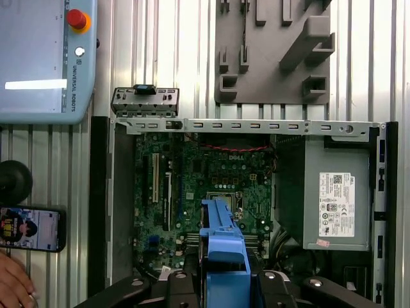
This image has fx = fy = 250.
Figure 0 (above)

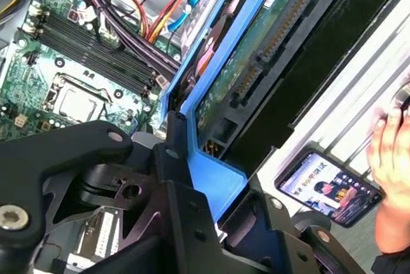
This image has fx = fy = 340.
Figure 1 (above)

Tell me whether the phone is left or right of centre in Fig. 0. left
